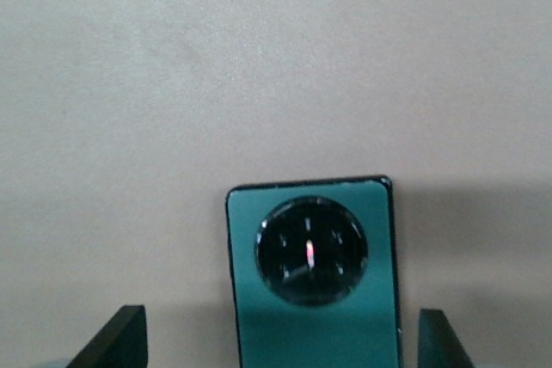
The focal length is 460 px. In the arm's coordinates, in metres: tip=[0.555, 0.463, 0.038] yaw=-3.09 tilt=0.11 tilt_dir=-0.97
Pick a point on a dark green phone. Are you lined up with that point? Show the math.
Dark green phone: at (314, 339)
Going straight down, the gripper lands at: (295, 290)
Gap right in the image ≈ 0.008 m
Gap up in the image ≈ -0.023 m
Image right, in the arm's axes = (cos(yaw), sin(yaw)) = (cos(-3.09), sin(-3.09)) = (-0.999, -0.052)
Image up, in the arm's axes = (-sin(yaw), cos(yaw)) = (0.052, -0.999)
Move = gap right × image right + gap up × image up = 0.008 × (-0.999, -0.052) + (-0.023) × (0.052, -0.999) = (-0.009, 0.023) m
New position = tip + move = (0.555, 0.463) + (-0.009, 0.023) = (0.546, 0.486) m
Distance to move = √((-0.009)² + 0.023²) = 0.025 m
Lined up (within 0.02 m)? 0.025 ≥ 0.02, so no
